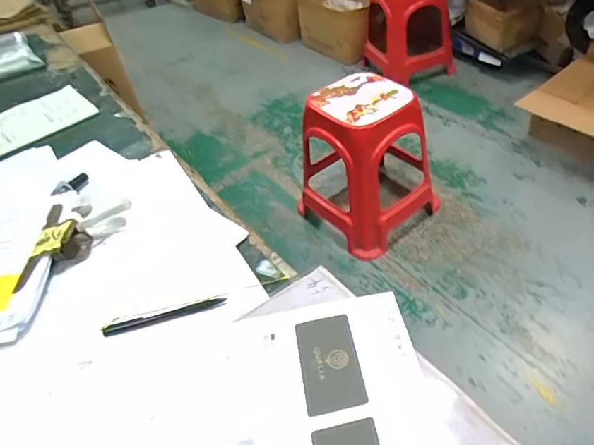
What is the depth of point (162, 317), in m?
0.549
